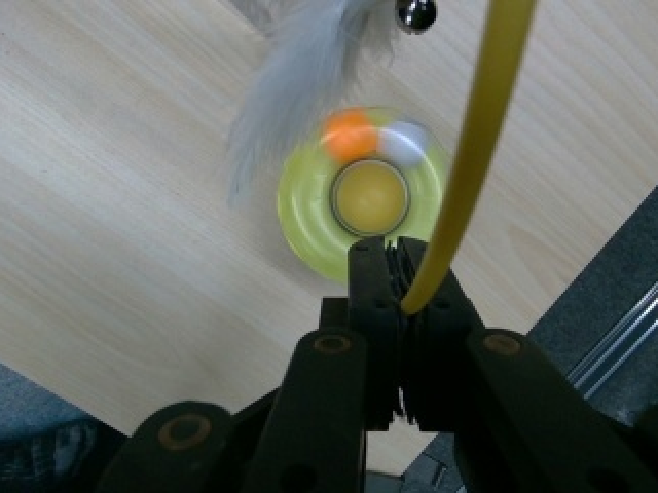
Estimate depth: the surface at 229,337. Report lengths in m. Format: JSON
Answer: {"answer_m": 0.277}
Checking: how far is the surface at 323,370 from the surface at 151,278? Report lengths in m. Format: JSON
Answer: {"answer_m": 0.225}
How much more depth does the surface at 521,233 have than the surface at 323,370? Report lengths in m. Format: JSON
Answer: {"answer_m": 0.203}
am i right that the surface at 116,352 is further from camera than the surface at 190,54
Format: JSON
Answer: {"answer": true}
Estimate the distance between the camera and the surface at 151,278. Report lengths in m. Format: JSON
Answer: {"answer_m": 0.266}
